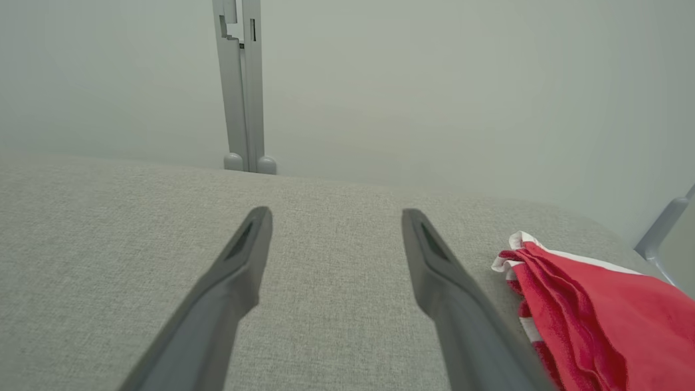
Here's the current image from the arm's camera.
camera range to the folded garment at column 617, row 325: 19.6 cm
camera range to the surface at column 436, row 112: 64.0 cm
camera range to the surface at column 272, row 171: 70.9 cm
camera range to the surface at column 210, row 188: 34.9 cm
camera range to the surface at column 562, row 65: 59.4 cm
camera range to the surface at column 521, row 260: 25.8 cm
